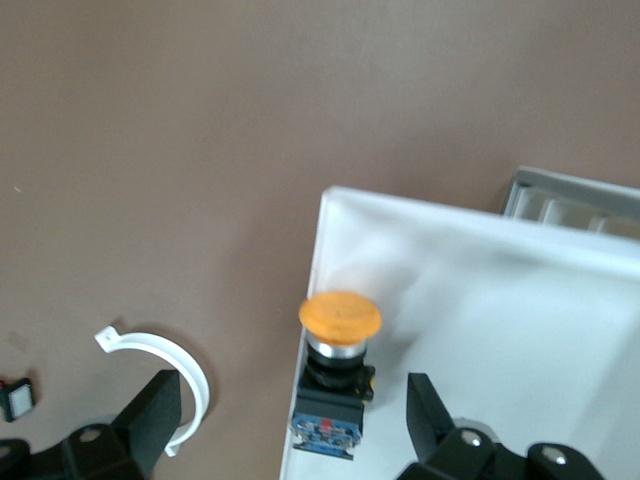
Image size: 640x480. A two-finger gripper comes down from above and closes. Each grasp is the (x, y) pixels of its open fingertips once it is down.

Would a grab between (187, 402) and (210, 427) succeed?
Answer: Yes

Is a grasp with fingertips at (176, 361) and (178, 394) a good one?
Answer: No

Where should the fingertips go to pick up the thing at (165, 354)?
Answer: [[180, 370], [198, 361]]

